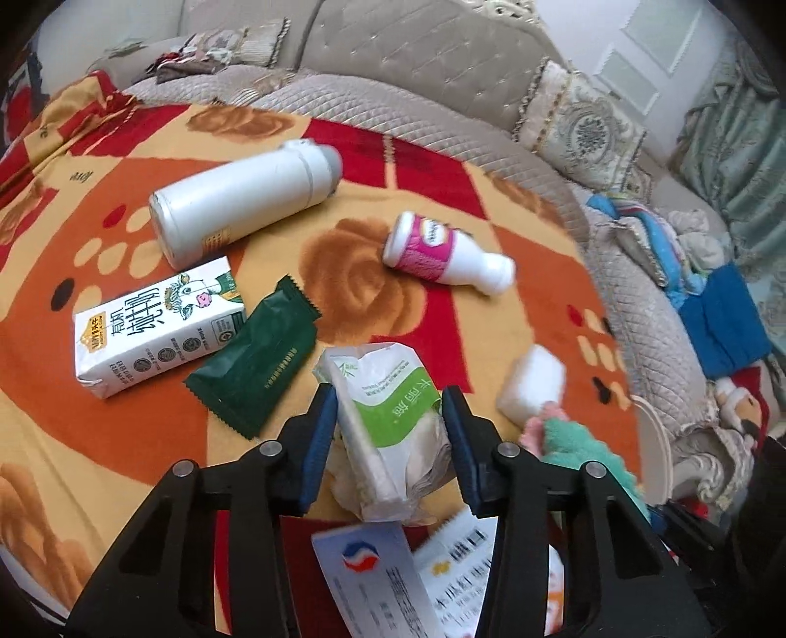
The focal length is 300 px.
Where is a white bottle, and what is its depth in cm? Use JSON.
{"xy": [421, 247], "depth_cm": 22.8}
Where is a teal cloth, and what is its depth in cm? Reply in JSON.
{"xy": [569, 444], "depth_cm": 13.8}
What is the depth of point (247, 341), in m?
0.156
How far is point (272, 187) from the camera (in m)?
0.208
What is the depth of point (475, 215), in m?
0.361
